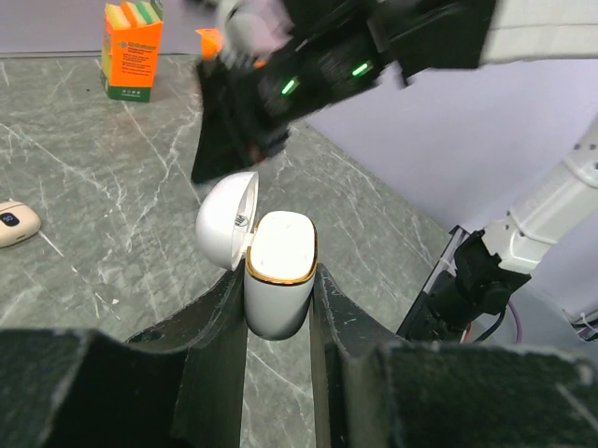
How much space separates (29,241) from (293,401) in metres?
0.324

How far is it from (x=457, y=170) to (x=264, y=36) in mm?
574

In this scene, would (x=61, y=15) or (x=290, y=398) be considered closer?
(x=290, y=398)

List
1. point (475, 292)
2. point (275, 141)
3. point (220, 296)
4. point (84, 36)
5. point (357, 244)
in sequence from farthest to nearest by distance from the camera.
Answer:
point (84, 36)
point (357, 244)
point (475, 292)
point (275, 141)
point (220, 296)

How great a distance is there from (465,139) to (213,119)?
0.563 meters

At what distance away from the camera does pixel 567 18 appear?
261 mm

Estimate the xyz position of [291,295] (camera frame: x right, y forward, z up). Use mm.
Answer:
(-2, 111, -21)

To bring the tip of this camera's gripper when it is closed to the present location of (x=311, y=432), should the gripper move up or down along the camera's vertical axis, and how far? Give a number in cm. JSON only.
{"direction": "down", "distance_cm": 18.9}

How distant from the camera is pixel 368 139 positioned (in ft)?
2.710

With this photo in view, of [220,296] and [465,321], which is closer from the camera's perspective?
[220,296]

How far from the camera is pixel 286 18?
10.67 inches

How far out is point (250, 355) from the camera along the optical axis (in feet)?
1.294

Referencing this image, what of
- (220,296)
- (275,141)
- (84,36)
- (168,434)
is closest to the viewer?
(168,434)

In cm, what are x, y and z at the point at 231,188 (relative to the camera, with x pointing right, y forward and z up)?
(-2.1, 11.7, 1.2)

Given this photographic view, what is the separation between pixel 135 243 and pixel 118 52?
12.76 inches

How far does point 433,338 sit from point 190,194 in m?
0.404

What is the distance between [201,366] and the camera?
65mm

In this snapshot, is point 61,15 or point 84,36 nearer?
point 61,15

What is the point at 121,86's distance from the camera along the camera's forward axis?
59.6cm

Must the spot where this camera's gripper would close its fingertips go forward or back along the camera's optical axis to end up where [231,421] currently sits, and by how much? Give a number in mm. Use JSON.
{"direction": "back", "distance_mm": 52}

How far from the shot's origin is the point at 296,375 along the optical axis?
1.310ft

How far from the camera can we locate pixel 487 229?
472mm

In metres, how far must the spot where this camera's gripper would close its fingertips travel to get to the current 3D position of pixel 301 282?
0.039

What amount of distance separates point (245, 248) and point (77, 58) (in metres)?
0.719

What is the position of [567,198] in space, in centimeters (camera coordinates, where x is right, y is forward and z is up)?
(28.7, 38.4, 3.0)

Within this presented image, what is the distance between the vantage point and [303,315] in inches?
4.76

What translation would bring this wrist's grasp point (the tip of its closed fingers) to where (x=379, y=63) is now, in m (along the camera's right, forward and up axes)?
(0.068, 0.128, 0.142)
